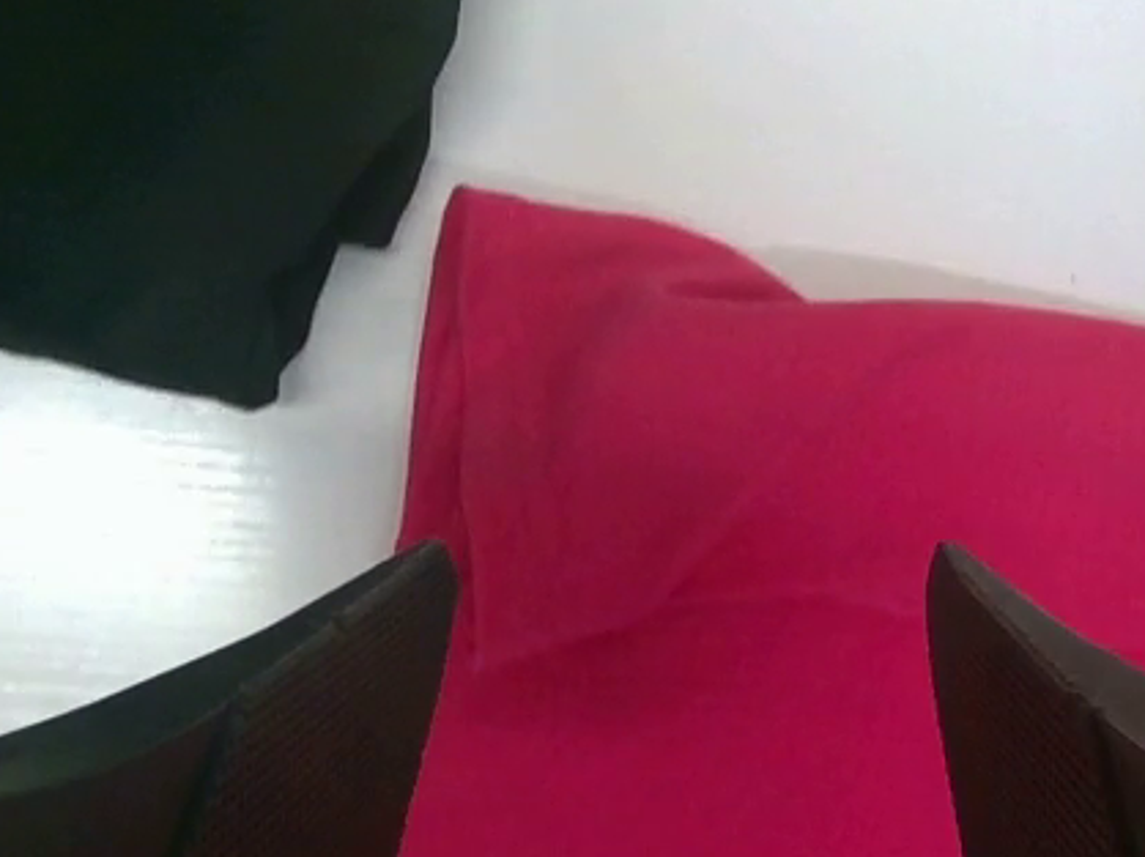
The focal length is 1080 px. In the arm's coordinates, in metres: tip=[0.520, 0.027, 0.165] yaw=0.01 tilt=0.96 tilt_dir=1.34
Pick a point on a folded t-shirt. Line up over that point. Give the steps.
Folded t-shirt: pixel (124, 20)
Going straight down, the gripper lands at: (541, 525)
Error right in the picture ≈ -0.091 m
Error up in the picture ≈ 0.107 m
Picture right, in the arm's axes = (cos(yaw), sin(yaw)) = (cos(0.01), sin(0.01)) = (1.000, 0.010)
Picture up, in the arm's axes = (-sin(yaw), cos(yaw)) = (-0.010, 1.000)
Move = error right × picture right + error up × picture up = -0.091 × (1.000, 0.010) + 0.107 × (-0.010, 1.000) = (-0.092, 0.106) m
Target = tip + move = (0.520, 0.027) + (-0.092, 0.106) = (0.428, 0.133) m
Length of the move = √((-0.092)² + 0.106²) = 0.140 m
Lined up before the move (within 0.02 m)? 0.140 ≥ 0.02, so no
